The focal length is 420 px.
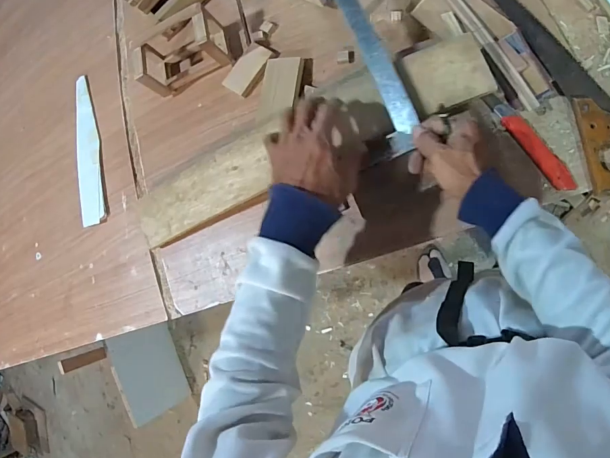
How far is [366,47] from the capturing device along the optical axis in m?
0.467

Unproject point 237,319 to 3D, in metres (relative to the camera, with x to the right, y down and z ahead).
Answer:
(-0.065, 0.086, 0.386)

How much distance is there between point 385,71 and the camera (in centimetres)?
45.7

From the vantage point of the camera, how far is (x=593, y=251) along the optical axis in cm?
110.7

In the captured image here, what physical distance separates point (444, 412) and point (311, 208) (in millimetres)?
232

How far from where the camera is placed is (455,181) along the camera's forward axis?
15.25 inches

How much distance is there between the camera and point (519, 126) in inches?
18.97

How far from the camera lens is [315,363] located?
4.436 ft

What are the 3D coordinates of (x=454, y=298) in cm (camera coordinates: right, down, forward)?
(16.4, 7.7, 43.4)

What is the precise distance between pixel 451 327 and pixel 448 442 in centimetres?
16.0

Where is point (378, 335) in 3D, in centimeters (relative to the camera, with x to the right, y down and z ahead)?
(8.6, 12.7, 47.9)

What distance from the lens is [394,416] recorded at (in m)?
0.281

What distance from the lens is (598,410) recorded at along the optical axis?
197mm

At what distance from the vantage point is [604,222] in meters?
1.096

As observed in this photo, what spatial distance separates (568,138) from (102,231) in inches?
30.16

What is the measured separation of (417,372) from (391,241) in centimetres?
23.3

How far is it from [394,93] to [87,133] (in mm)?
582
